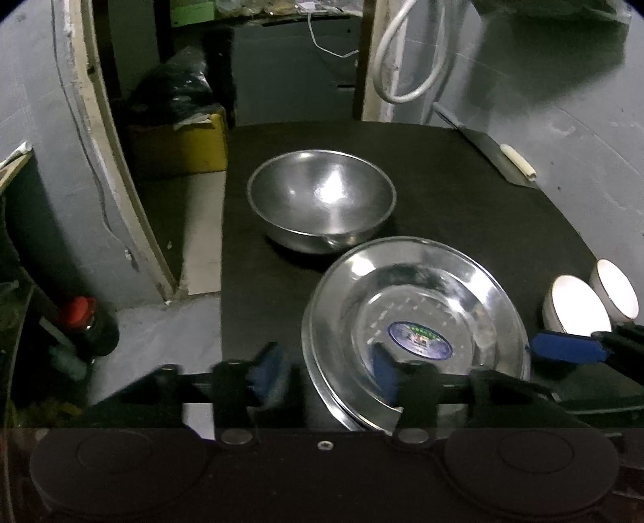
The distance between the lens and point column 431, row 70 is 0.581 meters.
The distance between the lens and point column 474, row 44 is 0.431 meters.
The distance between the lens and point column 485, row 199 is 0.351 meters.
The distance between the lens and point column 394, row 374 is 0.103 meters.
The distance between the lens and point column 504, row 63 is 0.381 meters.
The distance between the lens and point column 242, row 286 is 0.241 meters.
